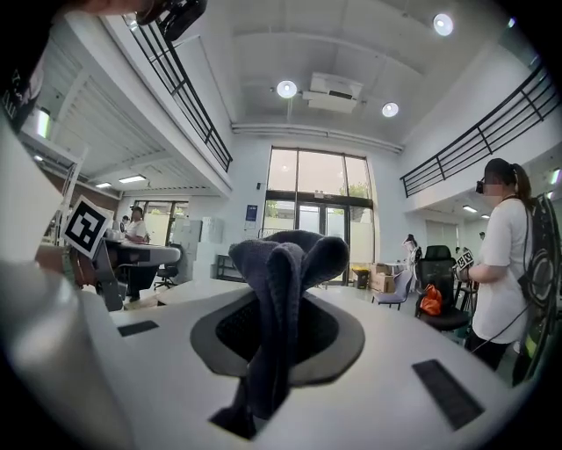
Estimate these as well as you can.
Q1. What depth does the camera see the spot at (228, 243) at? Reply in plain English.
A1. I'd say 334 cm.

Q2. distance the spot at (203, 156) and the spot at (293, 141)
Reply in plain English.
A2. Straight line: 285 cm.

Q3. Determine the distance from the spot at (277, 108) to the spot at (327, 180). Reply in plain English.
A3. Best guess: 299 cm.

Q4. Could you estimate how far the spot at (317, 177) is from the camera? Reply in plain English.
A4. It's roughly 392 cm from the lens.

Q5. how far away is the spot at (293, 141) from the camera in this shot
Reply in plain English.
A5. Close to 388 cm.

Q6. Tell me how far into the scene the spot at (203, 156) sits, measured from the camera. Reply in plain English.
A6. Maybe 217 cm.

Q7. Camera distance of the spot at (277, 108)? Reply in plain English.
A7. 372 cm from the camera.

